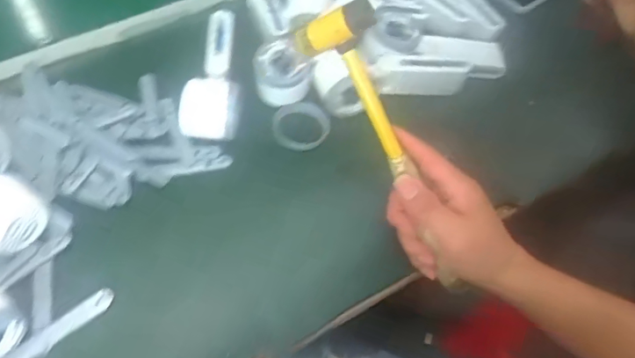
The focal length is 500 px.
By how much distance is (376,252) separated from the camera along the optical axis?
18.84 inches

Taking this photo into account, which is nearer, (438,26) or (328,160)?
(328,160)

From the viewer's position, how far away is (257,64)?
51.9 cm

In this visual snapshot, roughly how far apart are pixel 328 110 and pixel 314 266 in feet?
0.571

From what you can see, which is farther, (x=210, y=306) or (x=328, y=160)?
(x=328, y=160)

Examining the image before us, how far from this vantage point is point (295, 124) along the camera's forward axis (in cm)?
53.1

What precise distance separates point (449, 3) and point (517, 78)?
0.399ft

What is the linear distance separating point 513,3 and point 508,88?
0.160m

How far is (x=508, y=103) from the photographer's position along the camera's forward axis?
1.928 ft

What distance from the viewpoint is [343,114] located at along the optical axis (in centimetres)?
55.0

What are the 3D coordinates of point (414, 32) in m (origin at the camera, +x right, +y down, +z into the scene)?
(0.107, -0.164, 0.576)

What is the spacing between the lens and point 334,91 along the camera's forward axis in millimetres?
523

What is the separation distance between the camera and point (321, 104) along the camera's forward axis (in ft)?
1.800

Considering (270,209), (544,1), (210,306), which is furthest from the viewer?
(544,1)

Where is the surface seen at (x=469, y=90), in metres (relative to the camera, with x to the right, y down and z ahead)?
(0.171, -0.102, 0.595)

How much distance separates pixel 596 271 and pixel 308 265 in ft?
1.356

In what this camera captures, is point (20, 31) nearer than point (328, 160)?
No

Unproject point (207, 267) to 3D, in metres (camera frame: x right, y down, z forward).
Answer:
(-0.102, 0.082, 0.456)

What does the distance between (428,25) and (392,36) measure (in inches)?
2.53

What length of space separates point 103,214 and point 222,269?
0.399 feet

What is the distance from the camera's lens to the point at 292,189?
19.72 inches

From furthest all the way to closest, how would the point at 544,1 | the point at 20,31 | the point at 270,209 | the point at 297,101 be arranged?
the point at 20,31, the point at 544,1, the point at 297,101, the point at 270,209

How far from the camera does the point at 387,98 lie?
56.0cm
